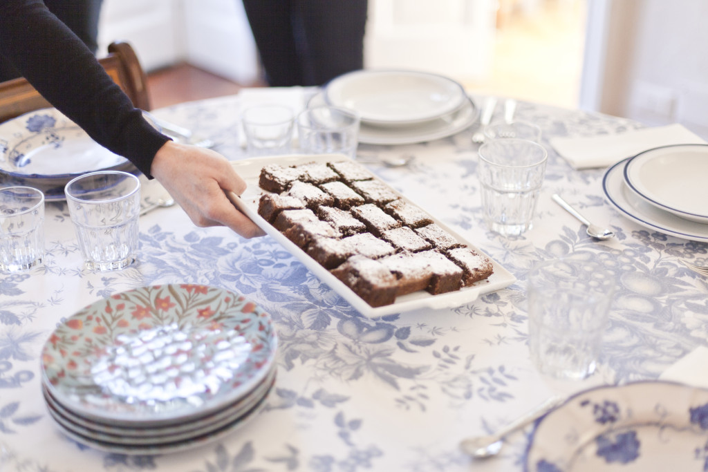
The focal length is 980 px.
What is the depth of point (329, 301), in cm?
101.5
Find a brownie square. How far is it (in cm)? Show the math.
Pixel: (368, 280)
Opposite edges: (342, 264), (395, 296)
Apparent size = √((395 − 342)² + (296 − 264)²) = 62 px
Real size ≈ 5.9 cm
Depth = focal length × real size ÷ apparent size = 980 × 5.9 ÷ 62 = 93.3 cm
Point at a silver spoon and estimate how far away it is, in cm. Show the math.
Pixel: (499, 436)
Opposite edges: (465, 452), (563, 399)
Apparent size = √((563 − 465)² + (452 − 399)²) = 111 px
Real size ≈ 9.5 cm
Depth = focal length × real size ÷ apparent size = 980 × 9.5 ÷ 111 = 83.9 cm
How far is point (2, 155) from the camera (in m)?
1.200
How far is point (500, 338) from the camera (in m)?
0.950
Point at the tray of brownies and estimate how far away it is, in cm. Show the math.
Pixel: (364, 235)
Opposite edges: (233, 165), (488, 292)
Apparent size = √((488 − 233)² + (292 − 165)²) = 285 px
Real size ≈ 29.5 cm
Depth = focal length × real size ÷ apparent size = 980 × 29.5 ÷ 285 = 101.4 cm
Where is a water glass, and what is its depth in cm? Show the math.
Pixel: (567, 314)
Opposite edges: (559, 378), (576, 258)
Apparent size = √((576 − 559)² + (378 − 258)²) = 121 px
Real size ≈ 11.0 cm
Depth = focal length × real size ÷ apparent size = 980 × 11.0 ÷ 121 = 89.1 cm
